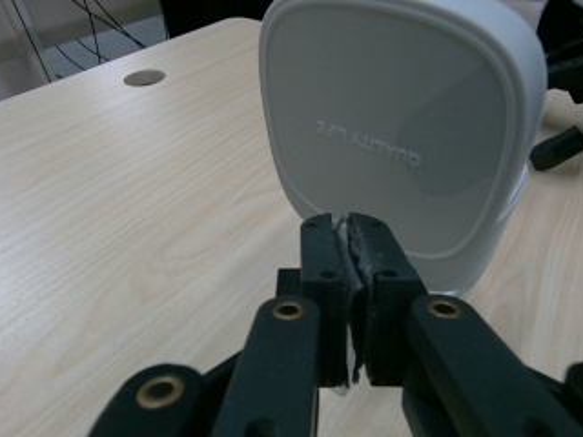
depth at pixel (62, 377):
0.210 meters
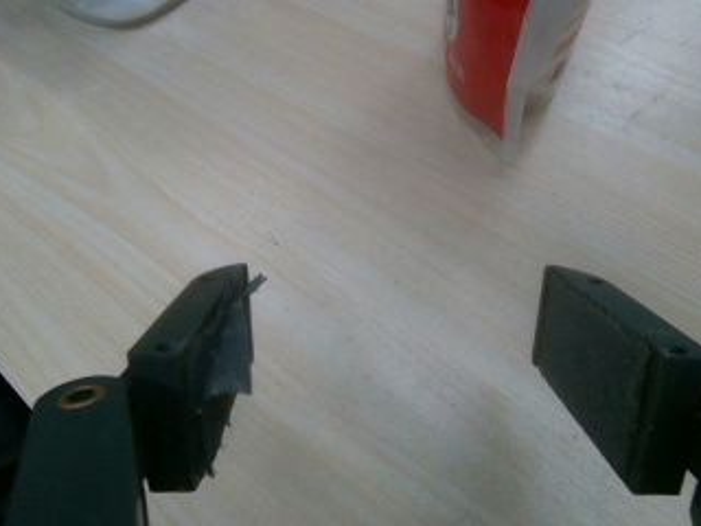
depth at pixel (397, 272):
0.153 meters
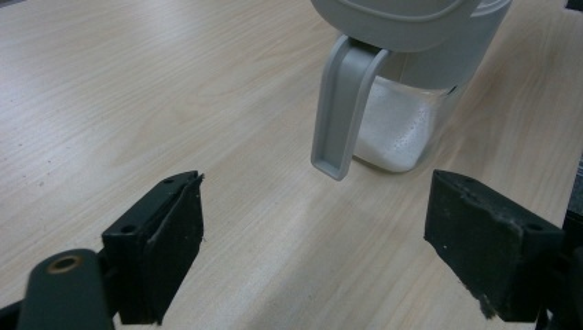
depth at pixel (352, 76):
0.129 meters
